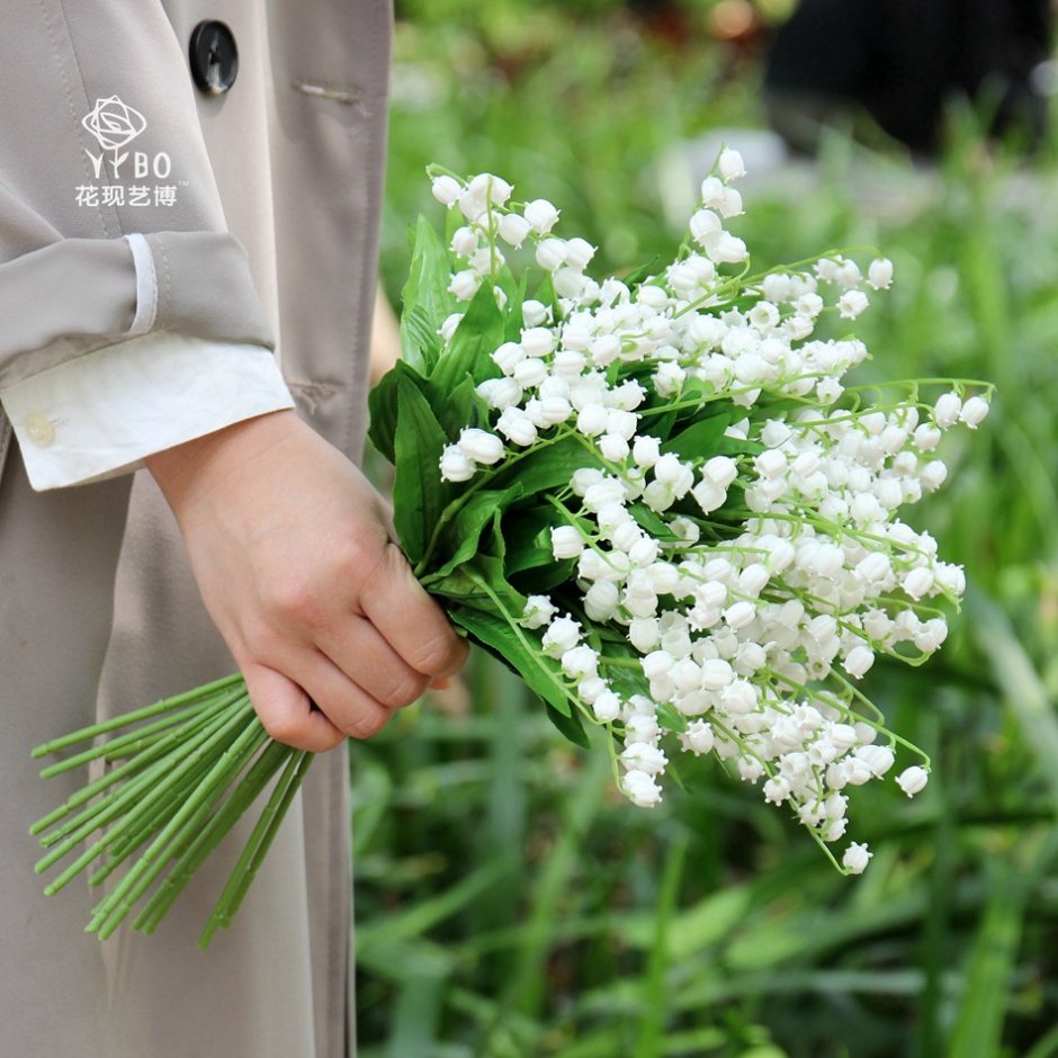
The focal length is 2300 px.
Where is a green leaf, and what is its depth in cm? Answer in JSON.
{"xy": [418, 472], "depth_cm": 79.9}
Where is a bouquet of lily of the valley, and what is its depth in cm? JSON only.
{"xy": [606, 535], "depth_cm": 75.5}
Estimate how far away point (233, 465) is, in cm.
79.8
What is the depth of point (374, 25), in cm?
92.2
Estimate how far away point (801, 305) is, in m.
0.834
